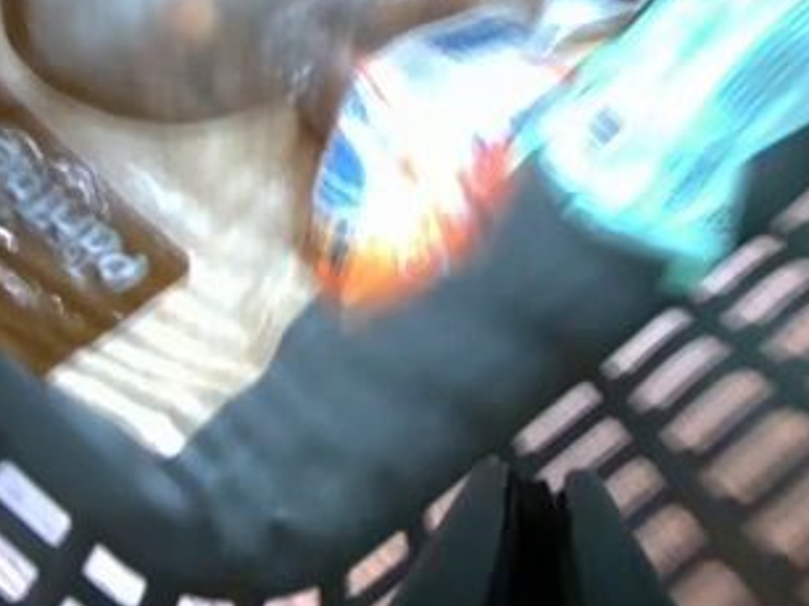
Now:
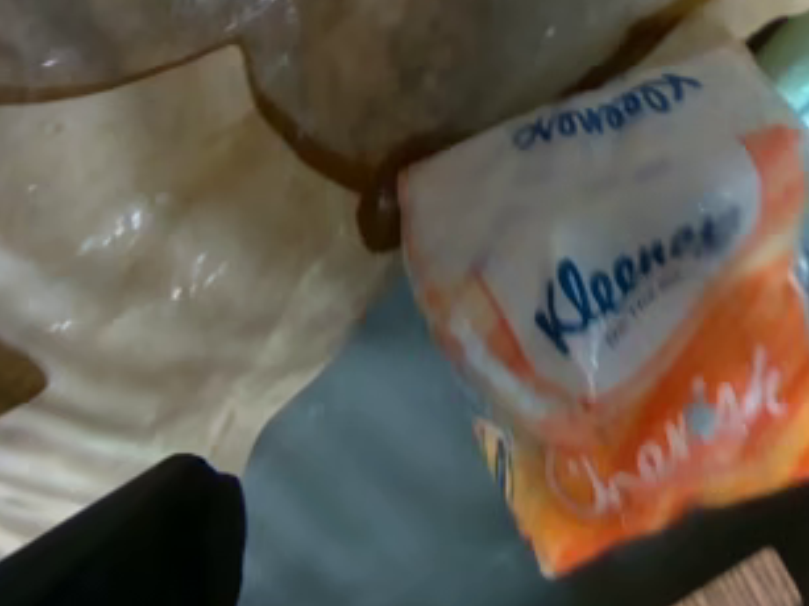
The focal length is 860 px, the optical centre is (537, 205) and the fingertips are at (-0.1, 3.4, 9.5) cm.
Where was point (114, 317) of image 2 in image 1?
[228, 230]
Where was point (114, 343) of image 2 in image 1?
[227, 247]
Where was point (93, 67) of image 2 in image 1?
[219, 105]
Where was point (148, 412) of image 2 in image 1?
[235, 295]
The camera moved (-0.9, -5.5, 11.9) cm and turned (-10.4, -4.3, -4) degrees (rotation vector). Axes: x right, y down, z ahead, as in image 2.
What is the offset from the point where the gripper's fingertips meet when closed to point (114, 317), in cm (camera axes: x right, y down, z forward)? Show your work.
In image 1: (228, 230)
Lens distortion: small
With the camera's turn undone = (228, 230) rotated by (10.4, 4.3, 4) degrees = (300, 55)
Shift in y = 55 − 317 = -262 px
Pixels from centre = 55 − 205 = -150 px
Depth = (focal length × move down − pixels from centre × move ahead) ÷ shift = (860 × (-5.5) − (-150) × 11.9) ÷ (-262) = (-4730 − (-1785)) ÷ (-262) = -2945 ÷ (-262) = 11.2 cm
Right of the camera = (x − centre x) × depth ÷ focal length = (114 − 537) × 11.2 ÷ 860 = -5.5 cm
Down from the camera = (y − centre y) × depth ÷ focal length = (317 − 205) × 11.2 ÷ 860 = 1.5 cm
Offset = (right, down, depth) − fingertips = (-5.5, 1.5, 11.2) − (-0.1, 3.4, 9.5) = (-5.4, -1.9, 1.7) cm
Between the fingers? no
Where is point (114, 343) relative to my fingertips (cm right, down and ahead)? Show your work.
In image 1: (227, 247)
Lens distortion: small
With the camera's turn undone = (227, 247) rotated by (10.4, 4.3, 4) degrees = (299, 72)
Shift in y = 72 − 343 = -271 px
Pixels from centre = 72 − 205 = -133 px
Depth = (focal length × move down − pixels from centre × move ahead) ÷ shift = (860 × (-5.5) − (-133) × 11.9) ÷ (-271) = (-4730 − (-1582.7)) ÷ (-271) = -3147.3 ÷ (-271) = 11.6 cm
Right of the camera = (x − centre x) × depth ÷ focal length = (114 − 537) × 11.6 ÷ 860 = -5.7 cm
Down from the camera = (y − centre y) × depth ÷ focal length = (343 − 205) × 11.6 ÷ 860 = 1.9 cm
Offset = (right, down, depth) − fingertips = (-5.7, 1.9, 11.6) − (-0.1, 3.4, 9.5) = (-5.6, -1.5, 2.1) cm
Between the fingers? no
